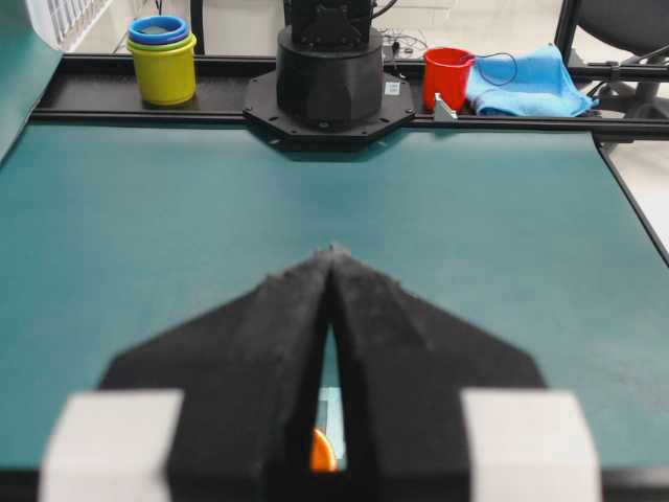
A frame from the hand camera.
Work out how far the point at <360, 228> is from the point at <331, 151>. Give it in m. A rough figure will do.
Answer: As the crow flies, the point at <360, 228> to the point at <331, 151> is 0.14m.
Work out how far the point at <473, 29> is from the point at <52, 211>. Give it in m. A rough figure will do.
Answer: As the crow flies, the point at <473, 29> to the point at <52, 211> is 1.80m.
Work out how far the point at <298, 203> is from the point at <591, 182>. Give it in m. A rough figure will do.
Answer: As the crow flies, the point at <298, 203> to the point at <591, 182> is 0.29m.
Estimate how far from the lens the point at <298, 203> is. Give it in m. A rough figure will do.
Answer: The estimated depth of the point at <298, 203> from the camera is 0.61m.
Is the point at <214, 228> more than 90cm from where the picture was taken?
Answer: No
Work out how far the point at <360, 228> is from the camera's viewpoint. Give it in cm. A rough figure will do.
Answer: The estimated depth of the point at <360, 228> from the camera is 58cm.
